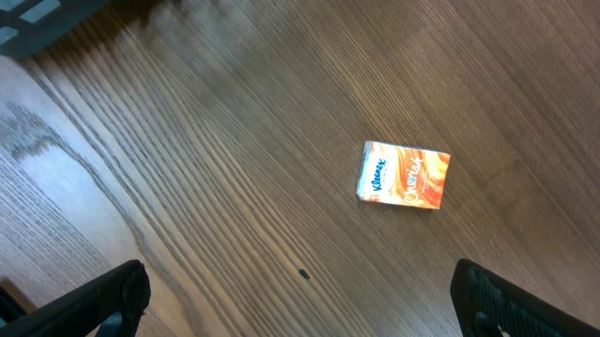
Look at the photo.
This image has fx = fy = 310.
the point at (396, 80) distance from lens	29.2 cm.
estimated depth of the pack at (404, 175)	26.6 cm.
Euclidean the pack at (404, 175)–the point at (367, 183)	3.3 cm.
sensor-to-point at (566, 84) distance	30.9 cm.
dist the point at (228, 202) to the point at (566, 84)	36.1 cm.
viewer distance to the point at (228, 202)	28.2 cm.
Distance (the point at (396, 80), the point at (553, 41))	17.1 cm.
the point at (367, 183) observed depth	26.6 cm.
